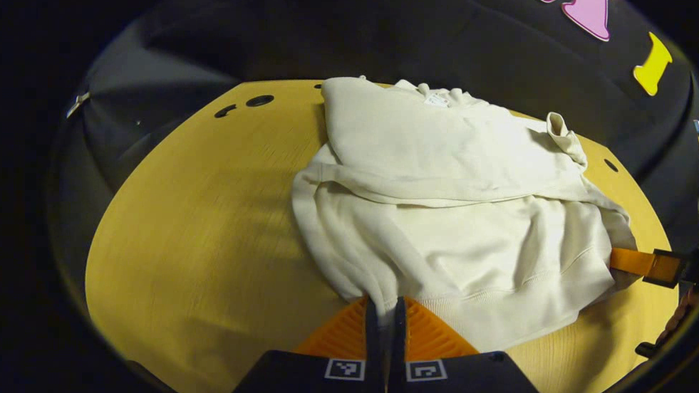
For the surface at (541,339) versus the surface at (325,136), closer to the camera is the surface at (541,339).
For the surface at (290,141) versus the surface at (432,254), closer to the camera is the surface at (432,254).
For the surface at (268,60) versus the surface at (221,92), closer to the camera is the surface at (268,60).
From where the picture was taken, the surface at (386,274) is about 0.148 meters away.
